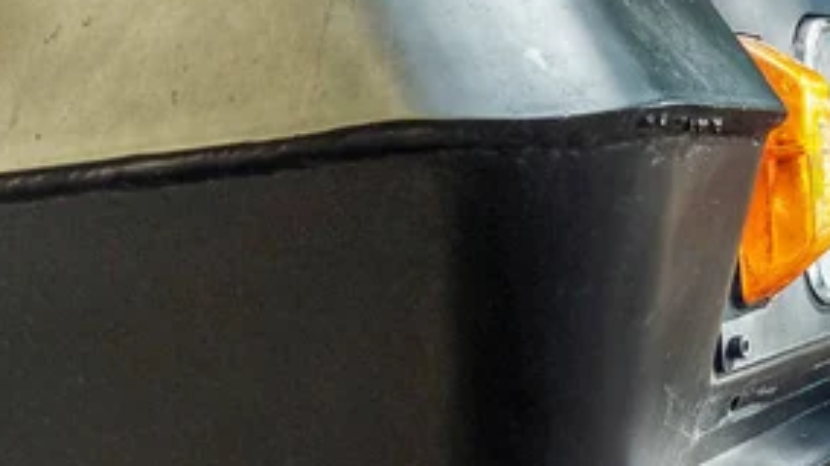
When the amber turn signal light at (790, 182) and the spot at pixel (543, 158) are compared by camera distance, the farther is the amber turn signal light at (790, 182).
The spot at pixel (415, 240) has a depth from the camera of 1.35 m.
The vector from the amber turn signal light at (790, 182) to the spot at pixel (415, 240) has a length of 0.35 m.
Measured from the camera, the spot at pixel (412, 199) is 1.34 m away.
